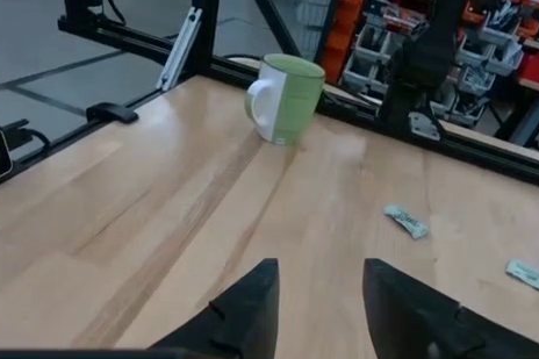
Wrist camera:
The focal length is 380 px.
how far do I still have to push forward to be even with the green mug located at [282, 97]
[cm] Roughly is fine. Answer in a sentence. The green mug located at [282, 97] lies ahead of the gripper tips, along the gripper axis, by 40 cm.
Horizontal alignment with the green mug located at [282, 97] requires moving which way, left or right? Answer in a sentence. Aligning the TCP with the green mug located at [282, 97] requires a shift to the left.
